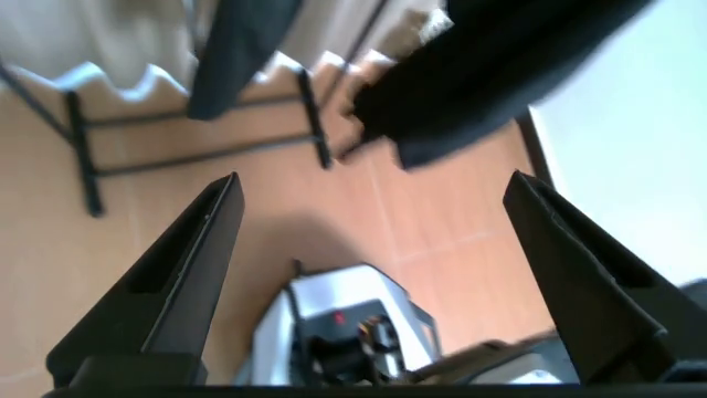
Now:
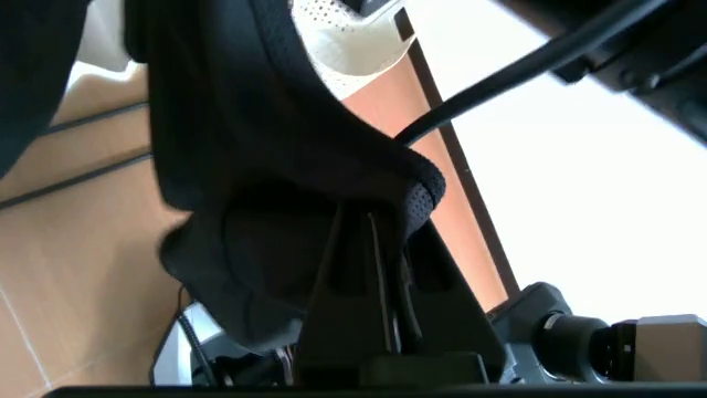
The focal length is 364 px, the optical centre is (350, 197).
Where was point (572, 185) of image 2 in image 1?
[686, 240]
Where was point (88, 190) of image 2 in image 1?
[218, 166]
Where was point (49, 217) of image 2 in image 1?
[183, 182]
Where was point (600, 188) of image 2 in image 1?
out of view
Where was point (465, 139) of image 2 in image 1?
[560, 183]
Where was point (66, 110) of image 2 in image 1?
hidden
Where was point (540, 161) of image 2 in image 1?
[647, 212]
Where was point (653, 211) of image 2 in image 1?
out of view
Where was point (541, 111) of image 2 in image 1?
[655, 159]
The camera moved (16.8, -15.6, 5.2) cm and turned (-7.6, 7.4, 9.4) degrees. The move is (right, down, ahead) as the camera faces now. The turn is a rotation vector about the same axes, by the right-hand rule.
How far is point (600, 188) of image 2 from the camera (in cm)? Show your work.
Match in image 1: out of view, so can't triangulate
Depth by eye ≈ 125.3 cm
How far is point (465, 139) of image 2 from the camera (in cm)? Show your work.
Match in image 1: (560, 183)
Lens distortion: small
Without the rotation = (560, 183) rotated by (7.6, -7.4, -9.4) degrees = (496, 107)
Disparity in y = 107 − 139 = -32 px
Pixels from centre = 107 − 197 = -90 px
Depth = (focal length × move down − pixels from centre × move ahead) ÷ disparity = (364 × (-15.6) − (-90) × 5.2) ÷ (-32) = (-5678.4 − (-468)) ÷ (-32) = -5210.4 ÷ (-32) = 162.8 cm
